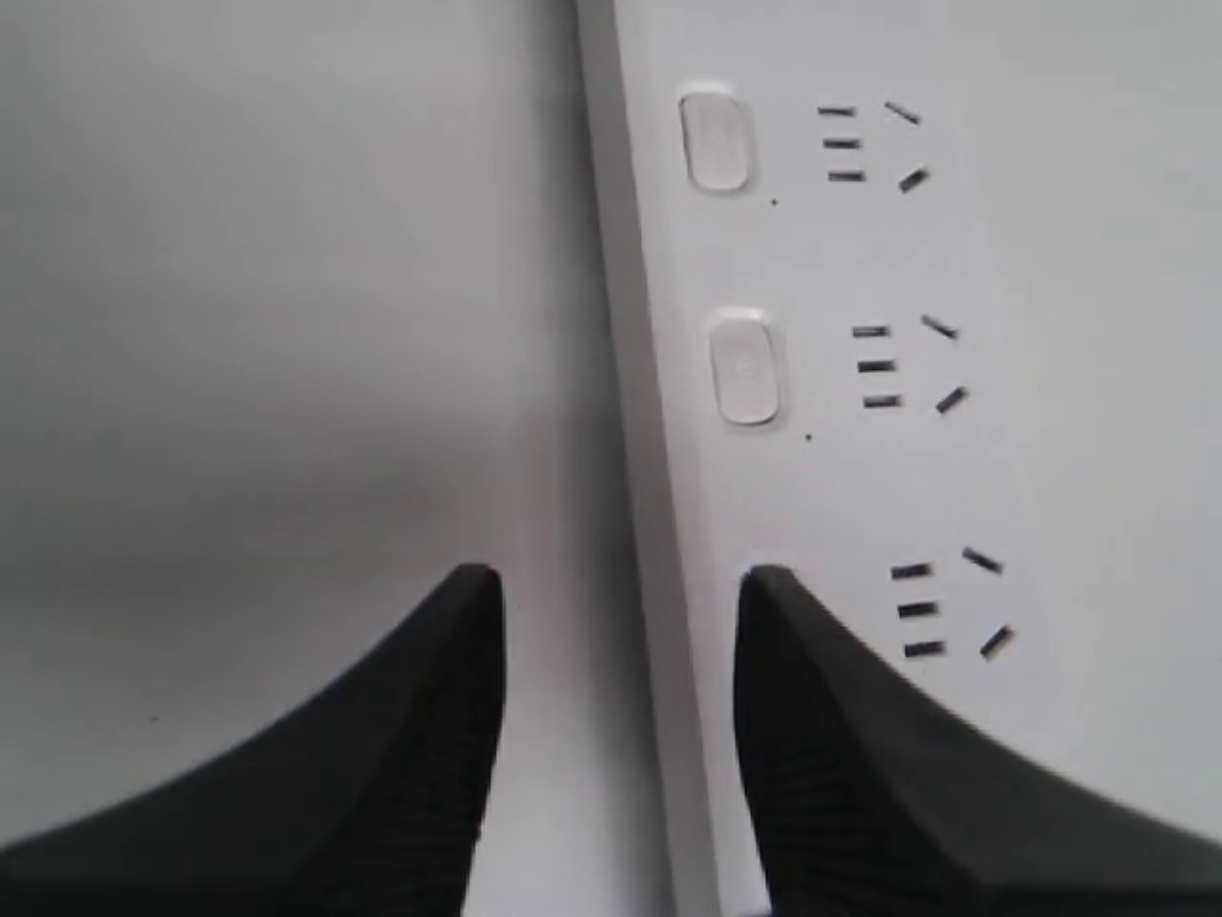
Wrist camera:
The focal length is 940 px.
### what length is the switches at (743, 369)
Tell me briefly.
Around 1.8 centimetres long.

